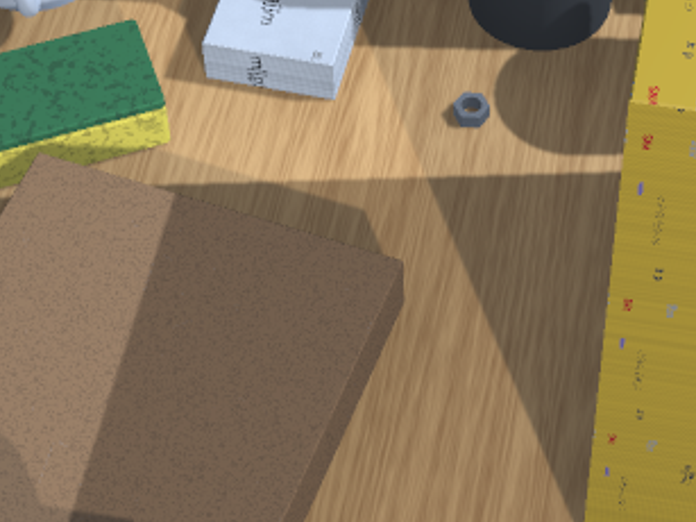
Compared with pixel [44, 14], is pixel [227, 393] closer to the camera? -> yes
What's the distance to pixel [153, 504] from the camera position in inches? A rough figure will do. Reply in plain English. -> Somewhere near 36 inches.
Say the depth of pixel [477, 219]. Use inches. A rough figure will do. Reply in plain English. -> Close to 41 inches.
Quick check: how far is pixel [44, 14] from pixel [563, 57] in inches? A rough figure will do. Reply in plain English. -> Looks like 11 inches.
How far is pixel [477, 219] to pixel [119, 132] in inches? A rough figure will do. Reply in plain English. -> Close to 7 inches.
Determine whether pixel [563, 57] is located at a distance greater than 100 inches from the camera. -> no
